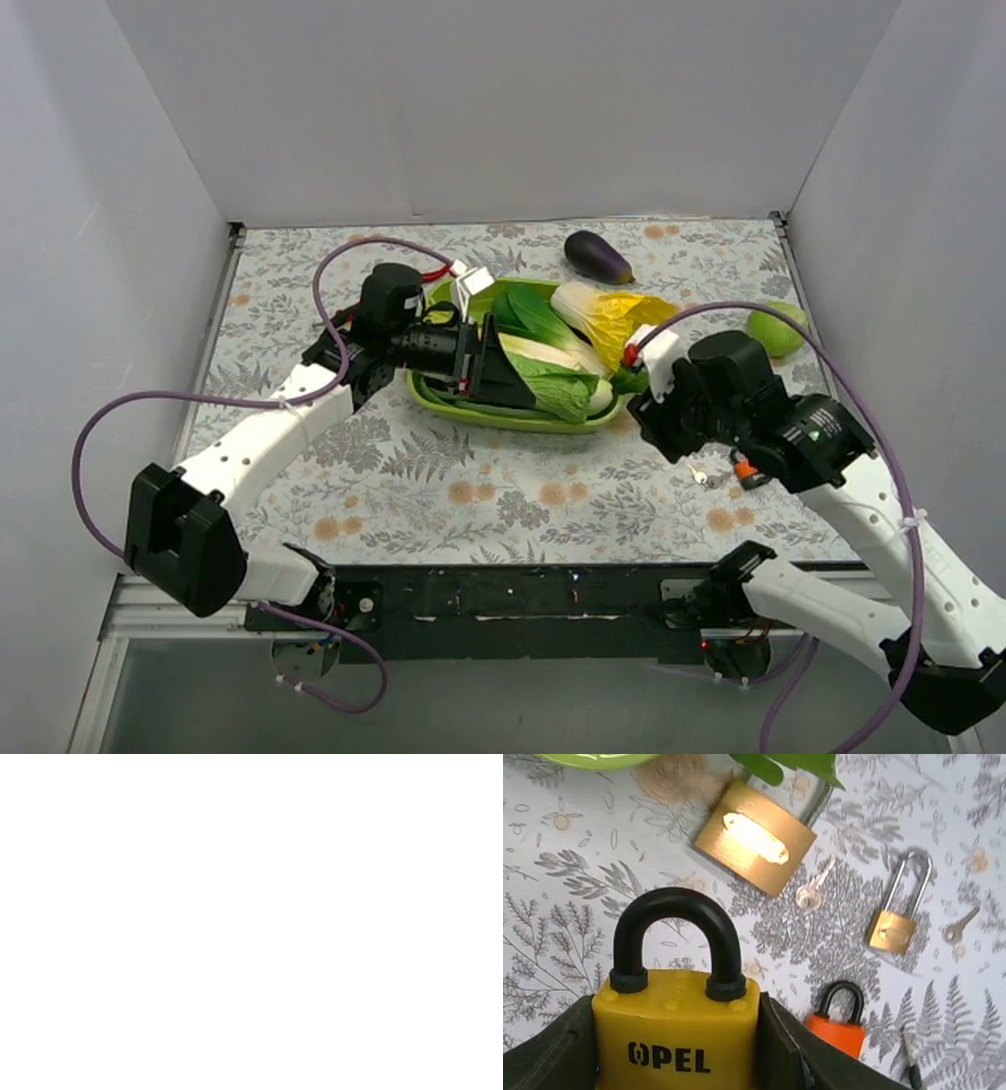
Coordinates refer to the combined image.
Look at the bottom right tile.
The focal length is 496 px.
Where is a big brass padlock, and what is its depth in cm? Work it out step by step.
Pixel: (756, 838)
Endpoints: (725, 793), (810, 846)
Size in the image = sqrt((810 - 725)^2 + (846 - 793)^2) = 100 px
True size ≈ 6.5 cm
Depth = focal length * true size / size in the image = 496 * 6.5 / 100 = 32.2 cm
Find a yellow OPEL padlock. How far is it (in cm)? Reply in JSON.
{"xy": [678, 1044], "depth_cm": 12.5}
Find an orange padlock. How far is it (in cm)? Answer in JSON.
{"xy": [835, 1020], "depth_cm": 36.5}
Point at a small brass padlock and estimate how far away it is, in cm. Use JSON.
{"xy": [895, 919], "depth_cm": 34.4}
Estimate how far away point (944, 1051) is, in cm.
38.2
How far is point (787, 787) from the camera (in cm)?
32.7
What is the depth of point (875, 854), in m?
0.343
